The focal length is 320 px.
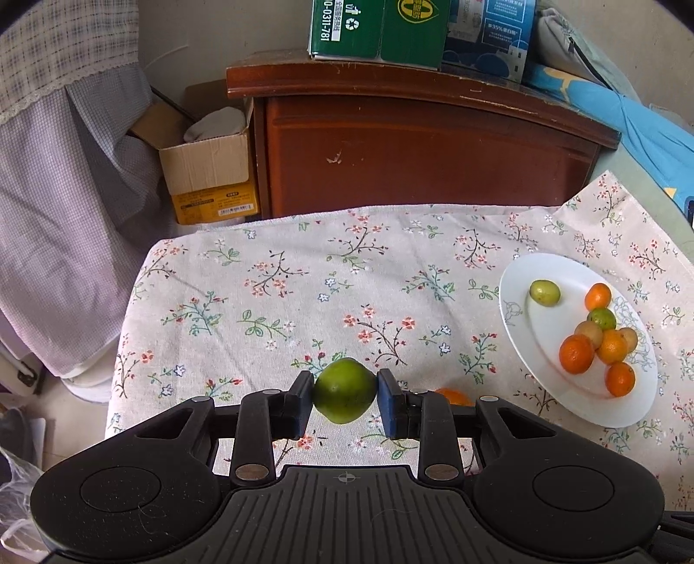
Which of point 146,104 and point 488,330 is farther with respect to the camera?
point 146,104

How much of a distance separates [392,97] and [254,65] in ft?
0.410

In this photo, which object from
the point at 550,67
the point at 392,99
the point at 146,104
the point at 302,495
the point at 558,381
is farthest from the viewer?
the point at 550,67

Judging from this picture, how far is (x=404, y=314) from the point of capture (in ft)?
0.841

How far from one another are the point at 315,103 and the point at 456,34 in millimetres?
362

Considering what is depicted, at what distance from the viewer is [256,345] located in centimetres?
22.9

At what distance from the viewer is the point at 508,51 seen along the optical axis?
0.370 meters

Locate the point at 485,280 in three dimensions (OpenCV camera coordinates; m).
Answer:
(0.132, -0.018, 0.293)

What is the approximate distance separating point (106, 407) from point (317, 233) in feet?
1.787

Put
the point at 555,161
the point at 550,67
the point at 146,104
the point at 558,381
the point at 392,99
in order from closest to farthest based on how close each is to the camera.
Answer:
the point at 558,381 → the point at 392,99 → the point at 555,161 → the point at 146,104 → the point at 550,67

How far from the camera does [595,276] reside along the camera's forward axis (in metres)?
0.296

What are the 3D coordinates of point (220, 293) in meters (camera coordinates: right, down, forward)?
(-0.108, -0.006, 0.261)

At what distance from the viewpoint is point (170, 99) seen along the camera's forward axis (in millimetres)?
504

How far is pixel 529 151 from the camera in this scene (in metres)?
0.314

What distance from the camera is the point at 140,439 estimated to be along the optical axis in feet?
0.208

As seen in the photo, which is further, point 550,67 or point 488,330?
point 550,67

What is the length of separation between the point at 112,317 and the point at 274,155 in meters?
0.352

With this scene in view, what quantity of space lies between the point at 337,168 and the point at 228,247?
13.1 cm

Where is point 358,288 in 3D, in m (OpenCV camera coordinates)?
(0.008, -0.010, 0.275)

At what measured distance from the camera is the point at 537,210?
37.5 cm

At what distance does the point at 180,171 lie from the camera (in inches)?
14.58

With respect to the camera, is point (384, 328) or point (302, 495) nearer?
point (302, 495)

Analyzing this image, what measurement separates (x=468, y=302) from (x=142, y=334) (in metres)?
0.276
